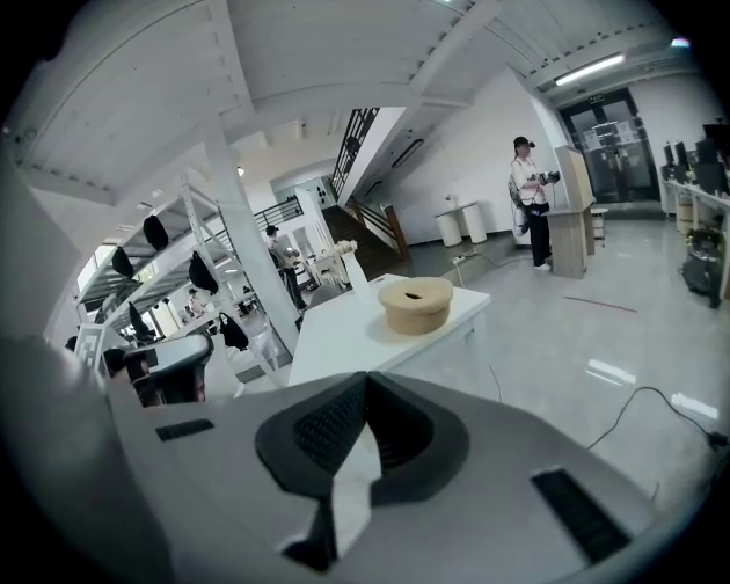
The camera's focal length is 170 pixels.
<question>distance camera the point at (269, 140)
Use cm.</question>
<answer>The depth is 481.1 cm.</answer>
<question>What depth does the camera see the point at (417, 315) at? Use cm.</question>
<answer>That's 37.1 cm.</answer>
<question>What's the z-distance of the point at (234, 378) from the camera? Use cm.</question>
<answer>82.8 cm.</answer>
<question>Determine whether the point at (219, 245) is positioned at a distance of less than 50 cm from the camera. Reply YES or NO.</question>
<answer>NO.</answer>
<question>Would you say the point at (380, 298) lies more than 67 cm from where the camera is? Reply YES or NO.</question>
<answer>NO.</answer>
